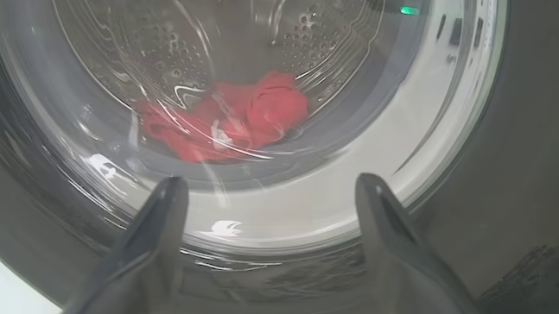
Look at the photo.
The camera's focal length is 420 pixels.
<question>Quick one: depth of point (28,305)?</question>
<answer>42.2 centimeters</answer>
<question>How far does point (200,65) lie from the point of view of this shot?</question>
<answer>37.7 centimeters</answer>
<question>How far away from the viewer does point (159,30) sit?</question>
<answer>35.8 centimeters</answer>
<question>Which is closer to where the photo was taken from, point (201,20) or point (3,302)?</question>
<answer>point (201,20)</answer>
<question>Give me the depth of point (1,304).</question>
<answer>41.8 centimeters</answer>
